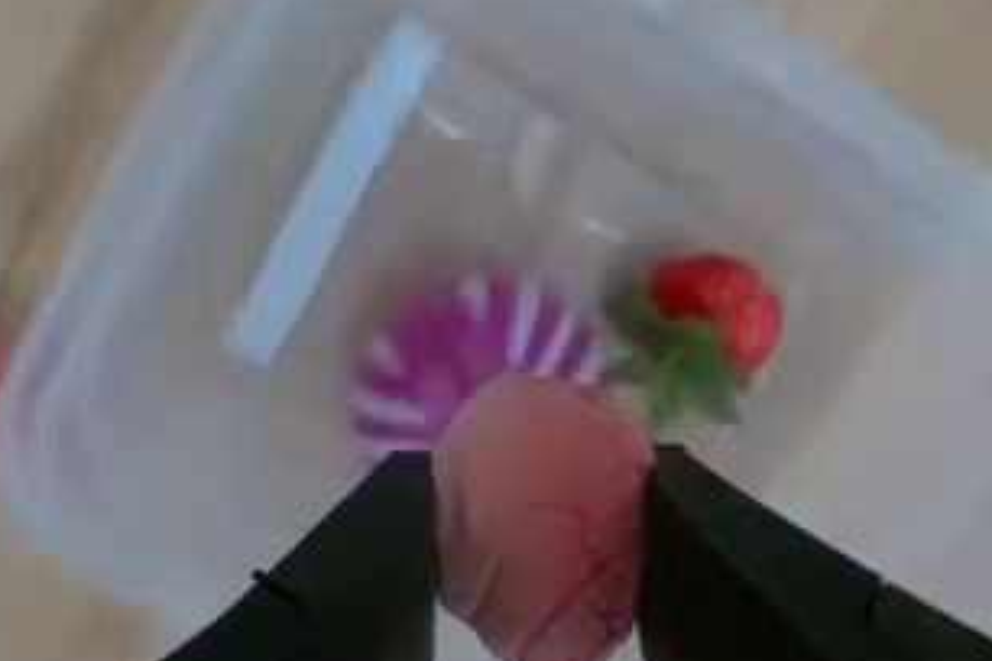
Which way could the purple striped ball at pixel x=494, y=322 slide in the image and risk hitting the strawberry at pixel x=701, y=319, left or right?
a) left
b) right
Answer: b
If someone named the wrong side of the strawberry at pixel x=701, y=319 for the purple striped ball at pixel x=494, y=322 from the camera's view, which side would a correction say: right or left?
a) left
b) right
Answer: a
